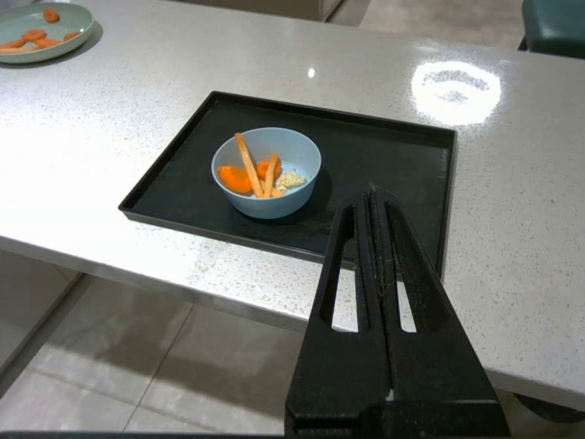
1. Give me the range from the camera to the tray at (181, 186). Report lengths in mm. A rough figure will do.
484 millimetres
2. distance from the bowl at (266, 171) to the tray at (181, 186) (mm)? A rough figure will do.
97 millimetres
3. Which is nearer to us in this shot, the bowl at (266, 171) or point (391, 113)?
The bowl at (266, 171)
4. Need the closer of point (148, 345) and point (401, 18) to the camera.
Point (148, 345)
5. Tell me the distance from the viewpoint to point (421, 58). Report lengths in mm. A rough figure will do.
646 millimetres
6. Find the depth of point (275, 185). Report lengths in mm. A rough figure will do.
478 millimetres
